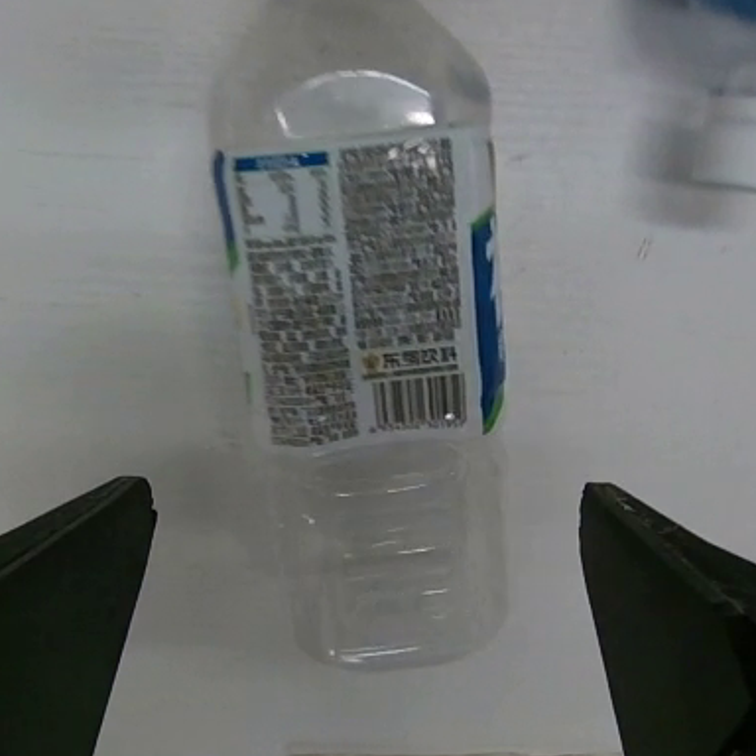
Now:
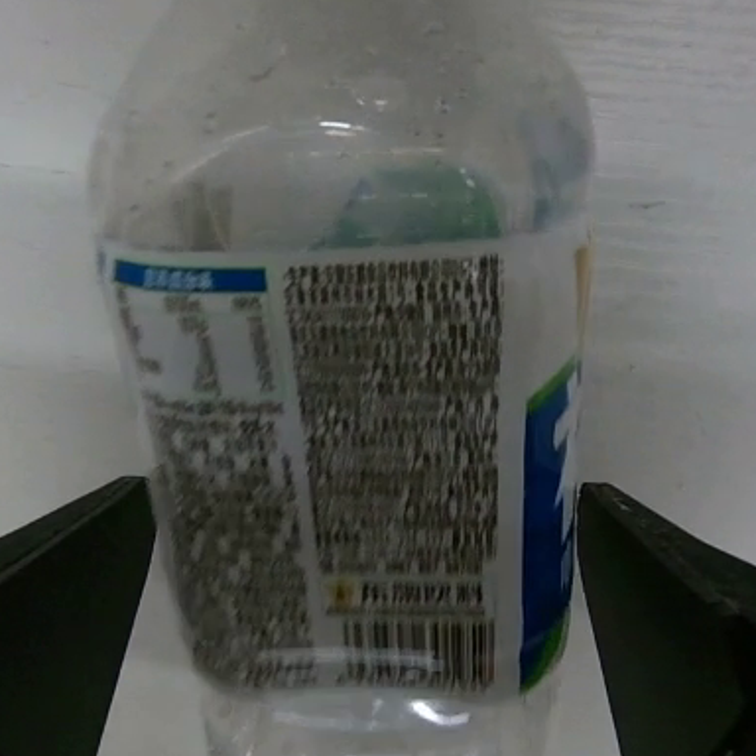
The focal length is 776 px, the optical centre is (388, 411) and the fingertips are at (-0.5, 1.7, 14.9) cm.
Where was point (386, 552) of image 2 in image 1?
[398, 330]
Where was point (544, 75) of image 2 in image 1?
[459, 51]
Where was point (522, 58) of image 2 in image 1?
[446, 42]
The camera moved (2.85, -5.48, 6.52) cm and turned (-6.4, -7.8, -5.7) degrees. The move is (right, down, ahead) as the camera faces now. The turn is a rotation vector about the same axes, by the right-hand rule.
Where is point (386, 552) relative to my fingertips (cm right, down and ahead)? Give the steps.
Match in image 1: (398, 330)
Lens distortion: small
Corrected for the turn = (398, 330) rotated by (6.4, 7.8, 5.7) degrees = (518, 246)
Shift in y = 246 - 552 = -306 px
Pixels from centre = 246 - 411 = -165 px
Depth = (focal length · move down - pixels from centre · move ahead) / shift = (776 · (-5.48) - (-165) · 6.52) / (-306) = (-4252.48 - (-1075.8)) / (-306) = -3176.68 / (-306) = 10.4 cm
Right of the camera = (x - centre x) · depth / focal length = (386 - 388) · 10.4 / 776 = 0.0 cm
Down from the camera = (y - centre y) · depth / focal length = (552 - 411) · 10.4 / 776 = 1.9 cm
From the fingertips = (right, down, depth) - fingertips = (0.0, 1.9, 10.4) - (-0.5, 1.7, 14.9) = (0.5, 0.2, -4.5) cm
Between the fingers? no
